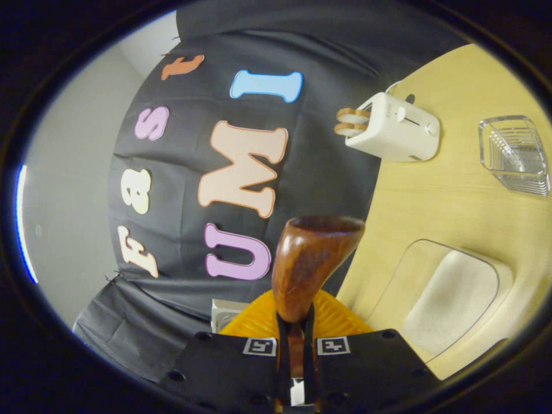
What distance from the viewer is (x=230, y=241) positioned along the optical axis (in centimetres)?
69.9

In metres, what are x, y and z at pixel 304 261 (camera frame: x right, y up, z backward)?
(0.011, -0.024, -0.068)

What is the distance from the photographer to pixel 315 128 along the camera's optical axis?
1.893 feet

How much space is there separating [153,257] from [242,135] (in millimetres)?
779

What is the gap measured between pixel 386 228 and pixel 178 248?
827mm

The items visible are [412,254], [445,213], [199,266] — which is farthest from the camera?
[199,266]

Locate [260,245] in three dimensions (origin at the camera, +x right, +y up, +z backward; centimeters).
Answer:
(-6.3, -16.7, -69.1)

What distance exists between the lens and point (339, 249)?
0.07 meters

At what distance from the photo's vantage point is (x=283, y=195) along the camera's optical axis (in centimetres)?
64.2

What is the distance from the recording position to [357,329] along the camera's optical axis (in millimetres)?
69

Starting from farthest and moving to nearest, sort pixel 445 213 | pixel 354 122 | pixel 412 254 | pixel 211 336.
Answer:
pixel 354 122 > pixel 412 254 > pixel 445 213 > pixel 211 336

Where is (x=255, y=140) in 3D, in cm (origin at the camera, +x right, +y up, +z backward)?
(-7.7, 26.7, -61.0)

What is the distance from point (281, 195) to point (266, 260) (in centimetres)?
30.3

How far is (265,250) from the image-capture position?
2.277 feet

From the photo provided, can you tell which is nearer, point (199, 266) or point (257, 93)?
point (257, 93)

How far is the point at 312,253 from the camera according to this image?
66 mm

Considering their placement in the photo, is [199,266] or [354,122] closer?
[354,122]

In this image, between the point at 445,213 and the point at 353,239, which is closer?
the point at 353,239

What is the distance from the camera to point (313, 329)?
0.241ft

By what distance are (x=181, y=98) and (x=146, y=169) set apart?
0.41 meters

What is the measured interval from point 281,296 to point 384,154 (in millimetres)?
498

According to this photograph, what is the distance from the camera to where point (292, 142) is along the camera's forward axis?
23.60 inches

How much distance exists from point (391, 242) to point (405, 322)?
0.25 meters
